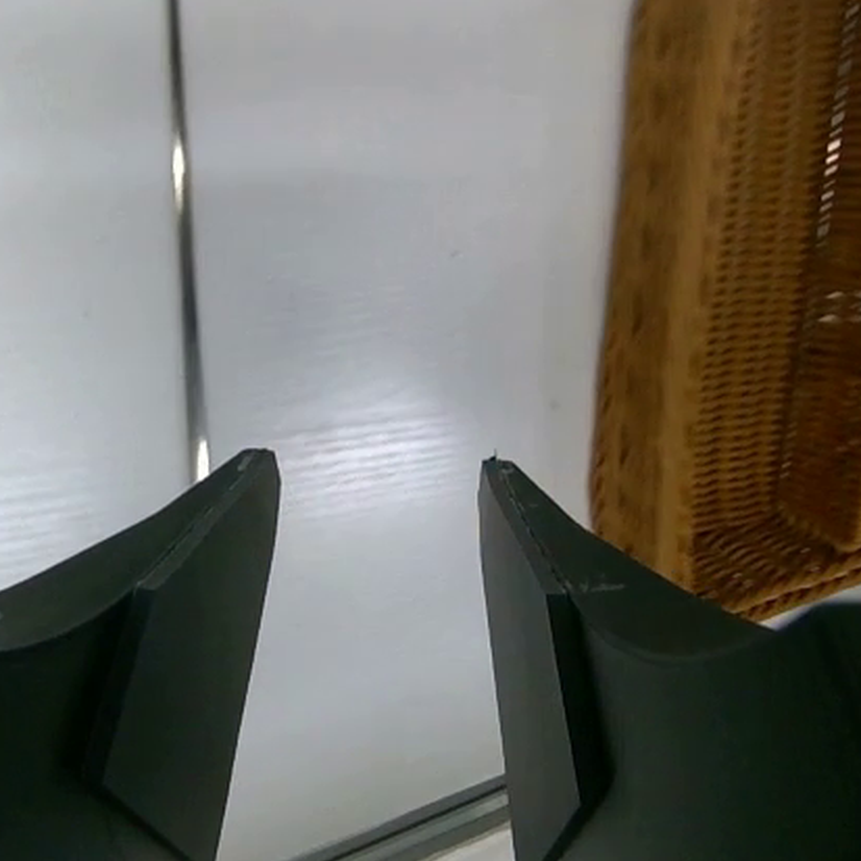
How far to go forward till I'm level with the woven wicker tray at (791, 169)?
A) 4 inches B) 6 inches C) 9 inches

C)

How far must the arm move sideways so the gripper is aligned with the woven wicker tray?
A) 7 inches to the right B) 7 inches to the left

A)

